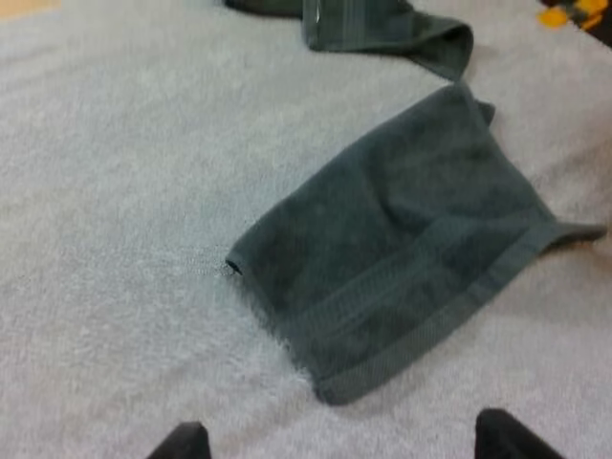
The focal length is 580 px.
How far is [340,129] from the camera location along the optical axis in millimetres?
482

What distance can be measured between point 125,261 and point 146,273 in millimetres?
17

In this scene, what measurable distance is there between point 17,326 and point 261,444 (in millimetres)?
167

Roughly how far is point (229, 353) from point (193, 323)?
0.102 feet

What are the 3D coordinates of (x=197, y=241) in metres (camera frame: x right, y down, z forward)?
(-0.086, 0.001, 0.409)

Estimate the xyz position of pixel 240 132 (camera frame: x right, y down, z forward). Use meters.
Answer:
(-0.064, -0.086, 0.469)

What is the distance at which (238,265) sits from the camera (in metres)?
0.395

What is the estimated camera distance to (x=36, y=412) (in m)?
0.336

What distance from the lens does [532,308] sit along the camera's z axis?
1.348 ft

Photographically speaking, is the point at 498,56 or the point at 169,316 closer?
the point at 169,316

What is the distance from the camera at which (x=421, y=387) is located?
37.0cm

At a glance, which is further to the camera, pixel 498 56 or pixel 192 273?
pixel 498 56

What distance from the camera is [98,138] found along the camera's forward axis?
1.471 ft

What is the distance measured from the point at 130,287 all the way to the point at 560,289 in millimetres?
300

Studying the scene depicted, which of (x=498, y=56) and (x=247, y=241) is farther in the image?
(x=498, y=56)

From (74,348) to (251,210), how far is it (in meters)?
0.150

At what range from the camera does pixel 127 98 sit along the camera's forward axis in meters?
0.474

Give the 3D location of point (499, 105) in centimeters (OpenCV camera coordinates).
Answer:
(15.9, -11.9, 51.9)

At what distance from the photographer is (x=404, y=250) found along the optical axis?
0.422m

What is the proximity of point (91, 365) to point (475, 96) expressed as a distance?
1.254ft

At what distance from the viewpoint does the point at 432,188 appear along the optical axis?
0.453m
